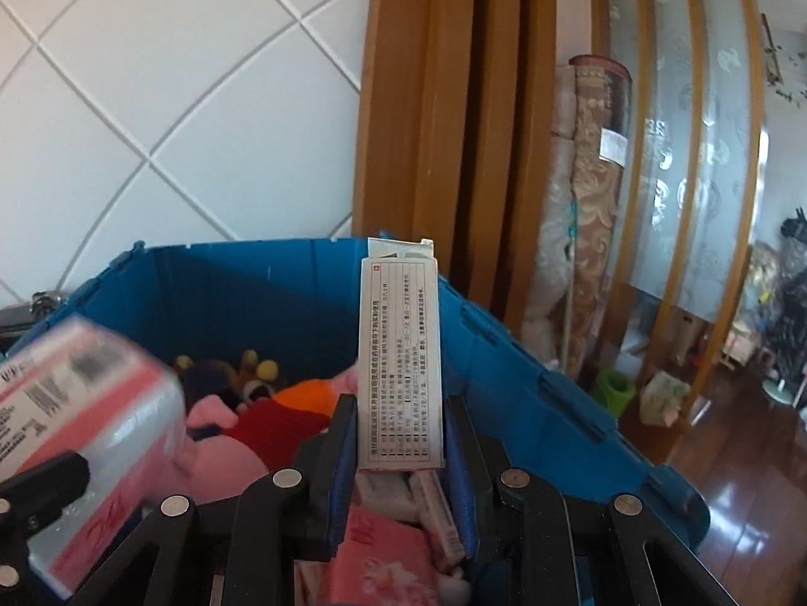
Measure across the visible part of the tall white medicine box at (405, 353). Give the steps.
Actual size ≈ 2.6 cm
Edge pixels: (358, 355), (440, 353)
Size in the image = √((440 − 358)² + (355 − 353)²) = 82 px
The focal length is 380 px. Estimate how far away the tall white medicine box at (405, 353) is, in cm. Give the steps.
Distance = focal length × actual size ÷ size in the image = 380 × 2.6 ÷ 82 = 12.0 cm
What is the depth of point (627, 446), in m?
0.16
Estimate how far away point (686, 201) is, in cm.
86.5
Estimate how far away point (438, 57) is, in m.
0.63
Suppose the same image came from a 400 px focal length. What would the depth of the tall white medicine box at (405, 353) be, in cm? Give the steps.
Distance = focal length × actual size ÷ size in the image = 400 × 2.6 ÷ 82 = 12.7 cm
